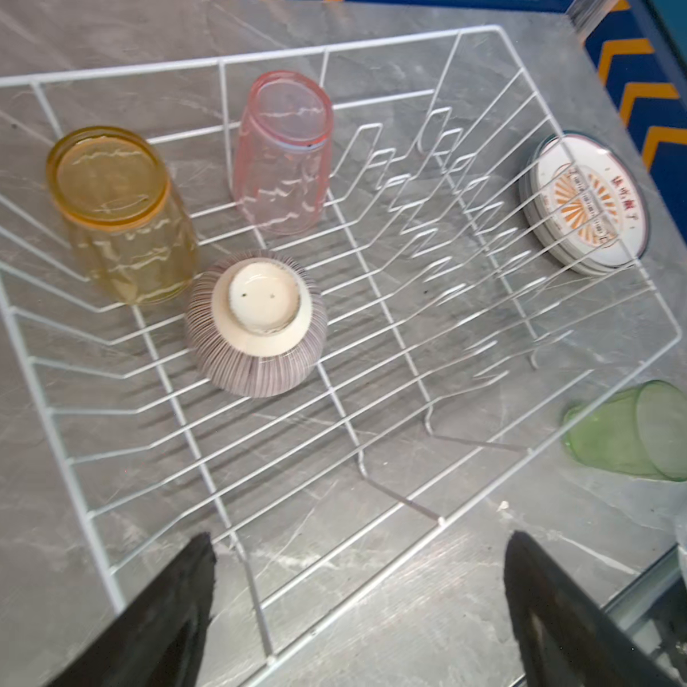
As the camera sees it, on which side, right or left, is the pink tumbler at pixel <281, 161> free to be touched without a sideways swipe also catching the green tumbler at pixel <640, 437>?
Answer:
Left.
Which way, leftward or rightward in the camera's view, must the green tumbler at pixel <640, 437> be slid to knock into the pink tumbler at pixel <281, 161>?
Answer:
Leftward.
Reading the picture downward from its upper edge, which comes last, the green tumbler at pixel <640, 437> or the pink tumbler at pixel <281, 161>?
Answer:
The green tumbler.
